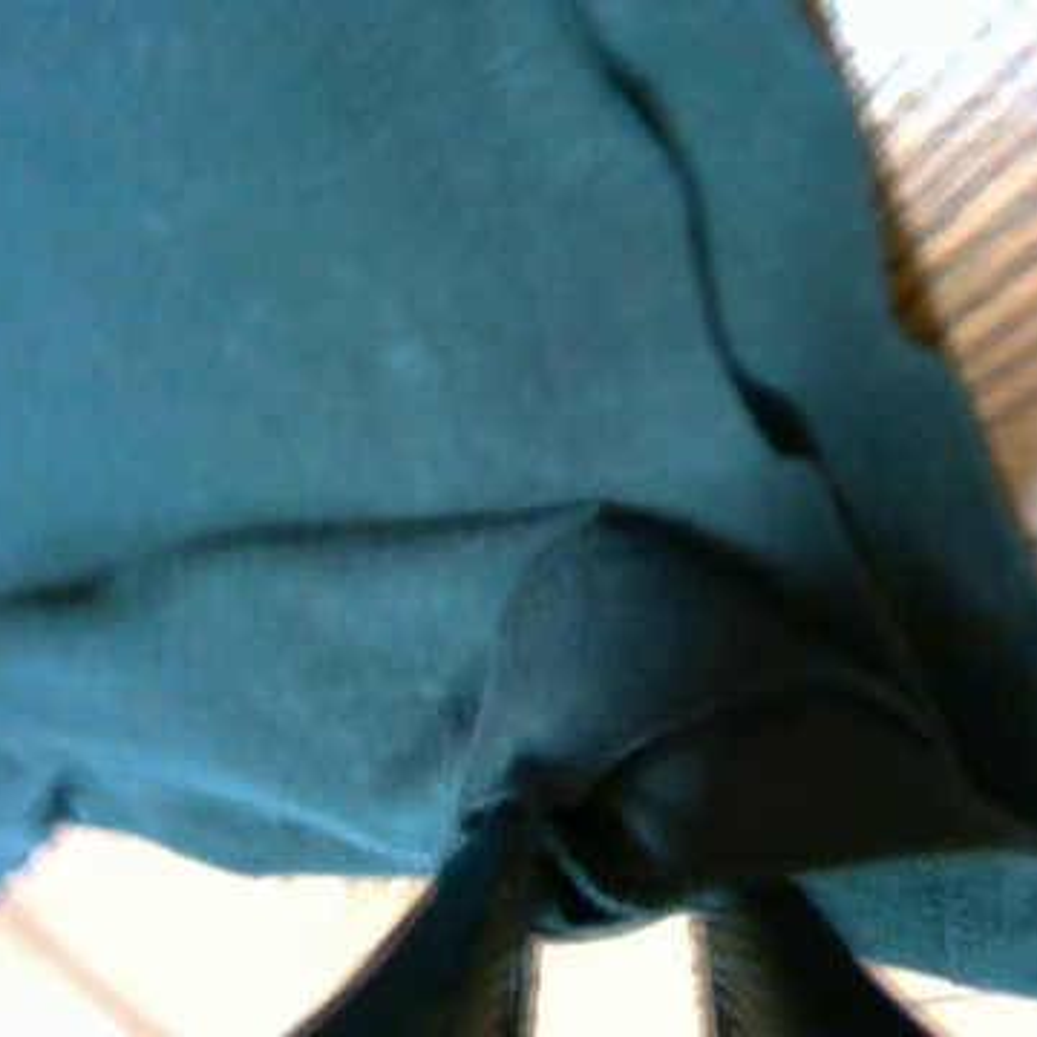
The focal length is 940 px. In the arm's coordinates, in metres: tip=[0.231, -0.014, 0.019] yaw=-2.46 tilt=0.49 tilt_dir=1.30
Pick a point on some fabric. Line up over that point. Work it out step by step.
Fabric: at (344, 450)
Where the gripper would land: (630, 819)
Gap right in the picture ~ -0.049 m
Gap up in the picture ~ 0.018 m
Picture right, in the arm's axes = (cos(yaw), sin(yaw)) = (cos(-2.46), sin(-2.46)) = (-0.777, -0.630)
Picture up, in the arm's axes = (-sin(yaw), cos(yaw)) = (0.630, -0.777)
Move = gap right * picture right + gap up * picture up = -0.049 * (-0.777, -0.630) + 0.018 * (0.630, -0.777) = (0.049, 0.017) m
Target = tip + move = (0.231, -0.014) + (0.049, 0.017) = (0.280, 0.003) m
Length of the move = sqrt(0.049**2 + 0.017**2) = 0.052 m
Lined up to begin with (within 0.02 m)? 0.052 >= 0.02, so no
